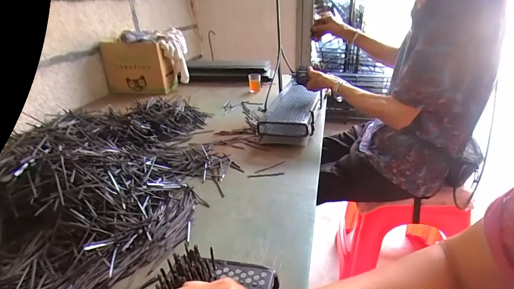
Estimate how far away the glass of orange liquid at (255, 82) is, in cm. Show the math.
Edges: (254, 73), (254, 93)
Physical span ~ 9.1 cm
Apparent span = 93 - 73 = 20 px
Focal length ~ 290 px
Distance = focal length * physical span / apparent span = 290 * 9.1 / 20 = 131.9 cm
